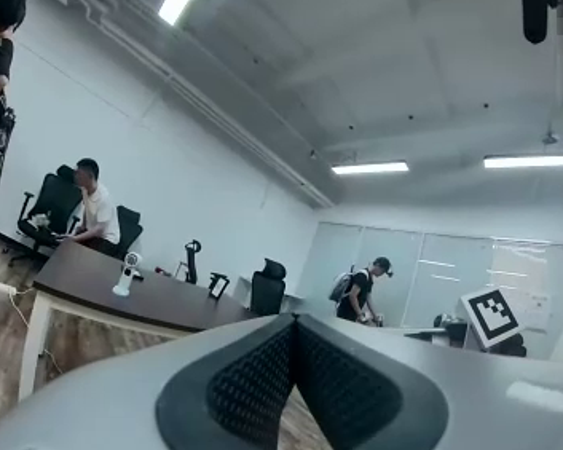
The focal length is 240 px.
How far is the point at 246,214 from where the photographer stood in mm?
4222

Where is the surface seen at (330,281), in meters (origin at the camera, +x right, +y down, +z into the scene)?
(0.914, 1.068, 4.410)

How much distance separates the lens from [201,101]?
2985 mm

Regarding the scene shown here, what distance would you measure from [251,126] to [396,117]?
2.402 metres

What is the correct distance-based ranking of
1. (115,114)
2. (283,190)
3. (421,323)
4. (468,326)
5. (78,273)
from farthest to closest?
(283,190)
(421,323)
(115,114)
(78,273)
(468,326)

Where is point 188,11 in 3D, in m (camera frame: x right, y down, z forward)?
(-1.345, -2.939, 2.515)

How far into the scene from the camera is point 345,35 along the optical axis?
2.326m

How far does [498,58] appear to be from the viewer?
5.497 feet

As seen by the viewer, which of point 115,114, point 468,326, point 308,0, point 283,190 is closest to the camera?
point 468,326

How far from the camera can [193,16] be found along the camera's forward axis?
2.595 metres

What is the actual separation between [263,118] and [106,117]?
2517 millimetres

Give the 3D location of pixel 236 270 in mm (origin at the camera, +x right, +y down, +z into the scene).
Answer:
(-783, 804, 4194)

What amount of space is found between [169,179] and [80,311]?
2948 mm

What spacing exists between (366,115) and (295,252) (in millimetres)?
3017

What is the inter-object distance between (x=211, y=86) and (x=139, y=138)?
4.549 ft

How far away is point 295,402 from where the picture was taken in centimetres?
186.7

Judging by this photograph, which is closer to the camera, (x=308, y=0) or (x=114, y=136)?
(x=308, y=0)

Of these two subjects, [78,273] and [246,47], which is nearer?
[78,273]

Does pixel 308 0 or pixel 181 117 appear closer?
pixel 308 0

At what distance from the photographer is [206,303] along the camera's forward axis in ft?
4.566

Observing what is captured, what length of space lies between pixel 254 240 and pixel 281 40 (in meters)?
3.259

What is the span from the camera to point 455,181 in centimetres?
343.2

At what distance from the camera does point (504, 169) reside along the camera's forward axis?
2.848 m
